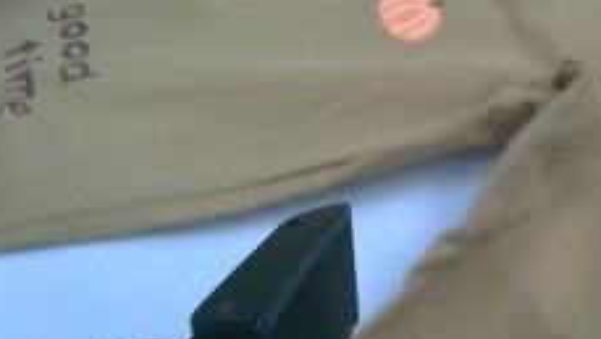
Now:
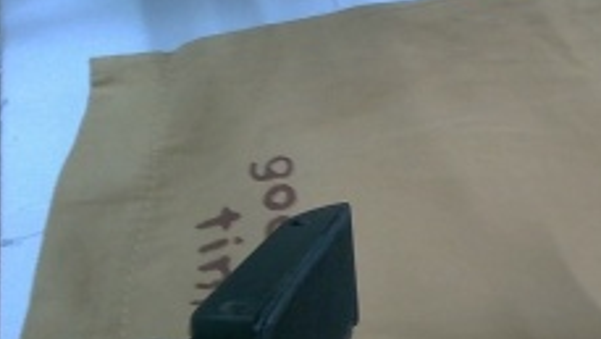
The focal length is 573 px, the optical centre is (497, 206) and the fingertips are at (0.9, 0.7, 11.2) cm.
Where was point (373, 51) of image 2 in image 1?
out of view
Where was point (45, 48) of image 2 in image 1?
out of view
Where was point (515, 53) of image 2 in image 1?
out of view
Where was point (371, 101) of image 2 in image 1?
out of view
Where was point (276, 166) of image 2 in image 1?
[70, 11]
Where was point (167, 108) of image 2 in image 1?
out of view
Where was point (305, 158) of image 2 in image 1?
[95, 4]
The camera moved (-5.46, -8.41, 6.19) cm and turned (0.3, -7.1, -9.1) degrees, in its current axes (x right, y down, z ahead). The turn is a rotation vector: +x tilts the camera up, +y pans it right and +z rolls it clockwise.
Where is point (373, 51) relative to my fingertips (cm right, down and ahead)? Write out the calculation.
In image 1: out of view, so can't triangulate
Depth ≈ 19.1 cm
Right of the camera = (x - centre x) * depth / focal length = (373 - 497) * 19.1 / 573 = -4.1 cm
Down from the camera = (y - centre y) * depth / focal length = (51 - 206) * 19.1 / 573 = -5.2 cm
From the fingertips = (right, down, depth) - fingertips = (-4.1, -5.2, 19.1) - (0.9, 0.7, 11.2) = (-5.0, -5.9, 7.9) cm
If I closed now, would that point be between the fingertips? no
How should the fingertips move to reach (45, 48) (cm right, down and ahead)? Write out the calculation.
In image 1: out of view, so can't triangulate
Depth ≈ 18.5 cm
Right of the camera ≈ -14.8 cm
Down from the camera ≈ -5.2 cm
From the fingertips = (right, down, depth) - fingertips = (-14.8, -5.2, 18.5) - (0.9, 0.7, 11.2) = (-15.7, -5.9, 7.3) cm
If I closed now, would that point be between the fingertips? no
